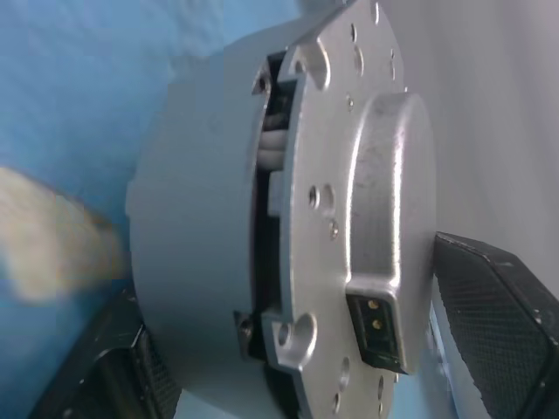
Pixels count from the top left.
farther target (pixel x=145, y=216, pixel x=59, y=39)	pixel x=59, y=39
farther target (pixel x=33, y=220, the housing at x=193, y=219)	pixel x=33, y=220
farther target (pixel x=329, y=251, pixel x=112, y=58)	pixel x=112, y=58
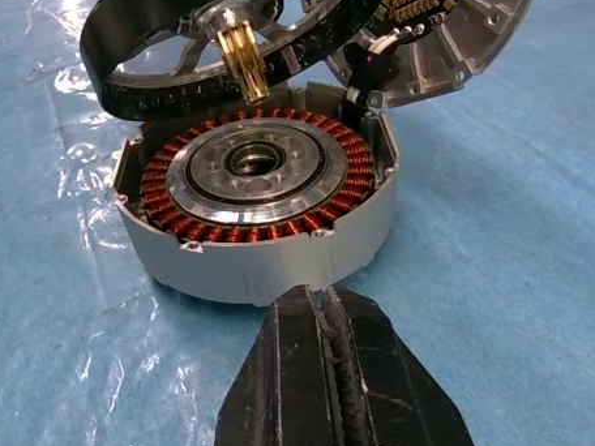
farther target (pixel x=534, y=429, pixel x=56, y=107)	pixel x=56, y=107
farther target (pixel x=64, y=194, the housing at x=253, y=201)	pixel x=64, y=194
farther target (pixel x=414, y=420, pixel x=483, y=4)	pixel x=483, y=4
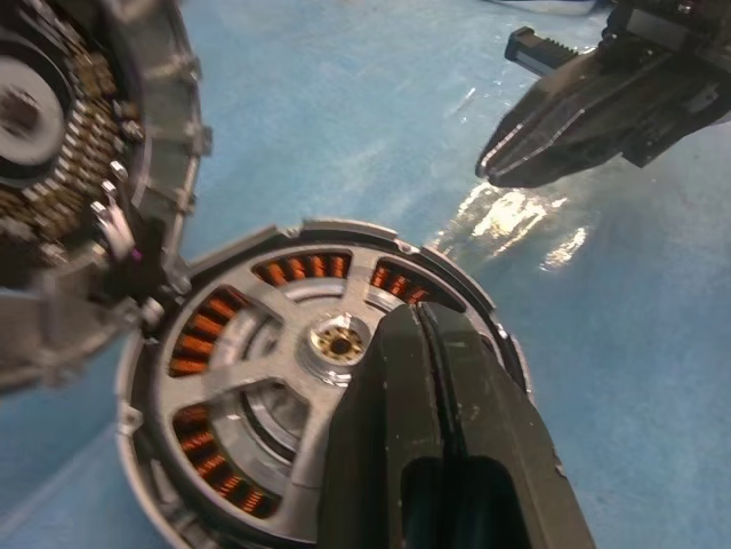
farther target (pixel x=661, y=102, the hub at x=338, y=342)	pixel x=661, y=102
farther target (pixel x=335, y=246, pixel x=152, y=73)	pixel x=335, y=246
farther target (pixel x=321, y=334, pixel x=585, y=434)	pixel x=585, y=434
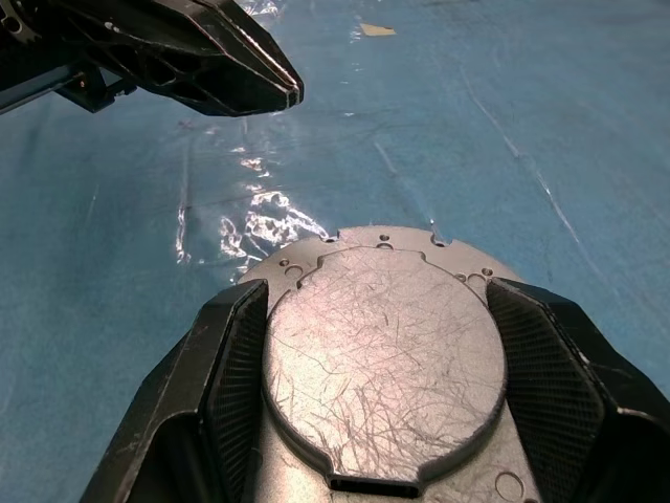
farther target (the flat scratched lid at x=382, y=357, pixel x=593, y=429)	flat scratched lid at x=382, y=357
farther target (pixel x=267, y=485, pixel x=34, y=369)	pixel x=34, y=369
farther target (pixel x=412, y=453, pixel x=156, y=192)	pixel x=156, y=192
